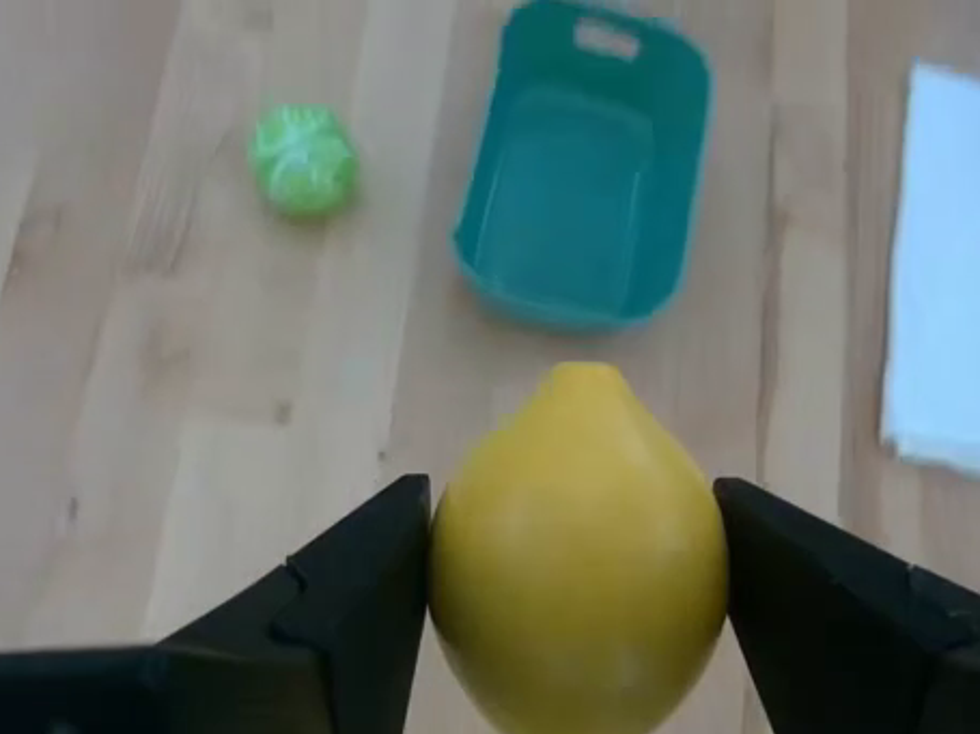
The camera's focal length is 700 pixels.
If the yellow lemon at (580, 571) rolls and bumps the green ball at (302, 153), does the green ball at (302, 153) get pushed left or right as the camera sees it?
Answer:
Left
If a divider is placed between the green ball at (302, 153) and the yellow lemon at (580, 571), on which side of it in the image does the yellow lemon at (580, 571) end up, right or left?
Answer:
Right
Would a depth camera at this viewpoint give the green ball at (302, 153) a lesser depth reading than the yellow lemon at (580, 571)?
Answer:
No
